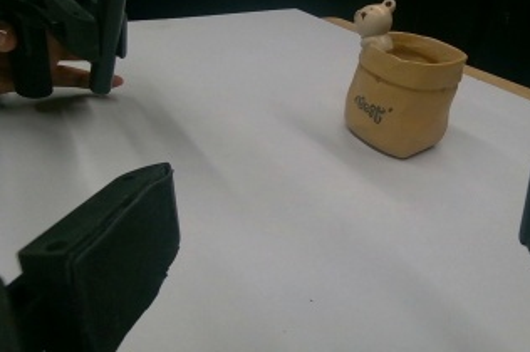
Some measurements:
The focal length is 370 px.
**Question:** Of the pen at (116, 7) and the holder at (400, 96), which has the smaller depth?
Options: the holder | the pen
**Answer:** the pen

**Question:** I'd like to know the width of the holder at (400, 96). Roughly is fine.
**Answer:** 3 in

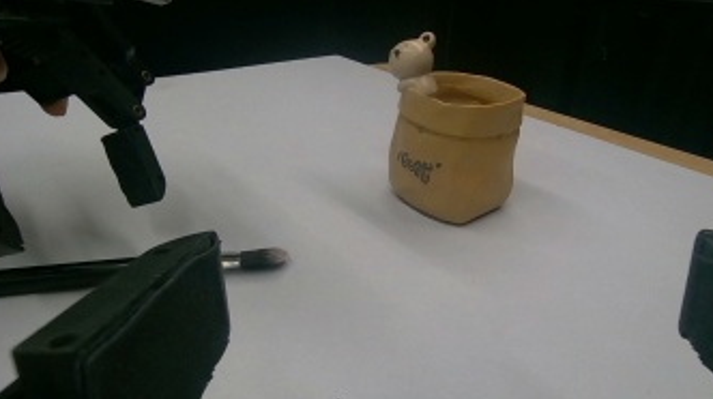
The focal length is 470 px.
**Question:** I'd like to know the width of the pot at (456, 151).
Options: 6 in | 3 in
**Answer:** 3 in

